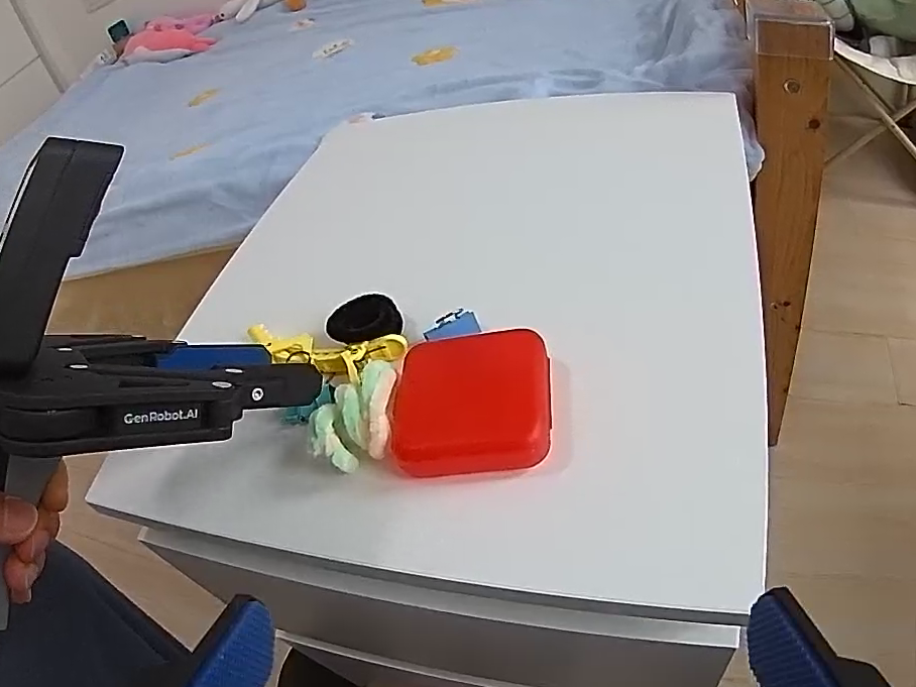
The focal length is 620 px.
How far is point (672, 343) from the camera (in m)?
0.268
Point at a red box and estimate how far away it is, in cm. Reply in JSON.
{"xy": [475, 394], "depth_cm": 24.6}
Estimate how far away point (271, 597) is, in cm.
34.5
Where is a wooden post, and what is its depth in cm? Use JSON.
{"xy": [789, 35], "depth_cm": 35.4}
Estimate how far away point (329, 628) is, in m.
0.383
